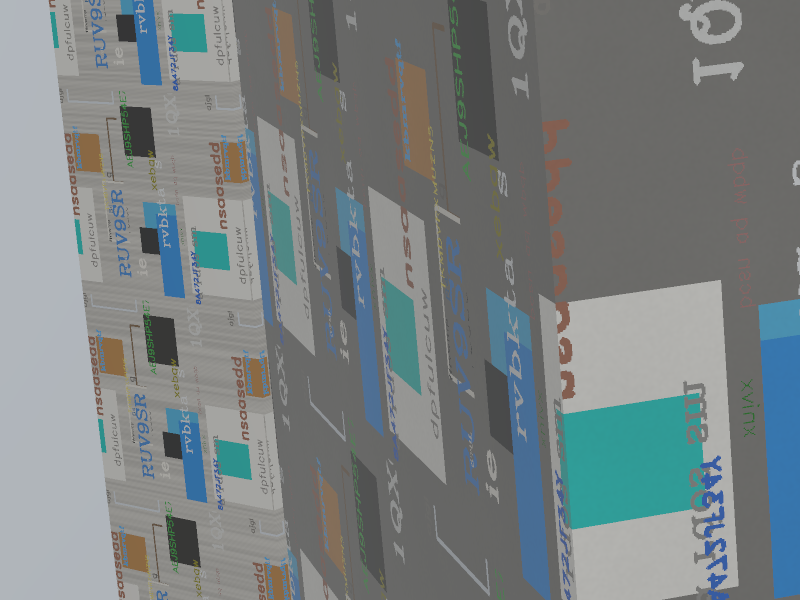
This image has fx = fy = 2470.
* **farthest of the spot at pixel (151, 56) and the spot at pixel (731, 252):** The spot at pixel (151, 56)
* **the spot at pixel (297, 536) depth:** 52 centimetres
* **camera depth of the spot at pixel (272, 85):** 48 centimetres
* **camera range to the spot at pixel (752, 341):** 33 centimetres
* **Distance (the spot at pixel (151, 56), the spot at pixel (731, 252)):** 28 centimetres
* **distance camera to the spot at pixel (120, 437):** 62 centimetres
* **viewer distance to the spot at pixel (678, 416):** 32 centimetres
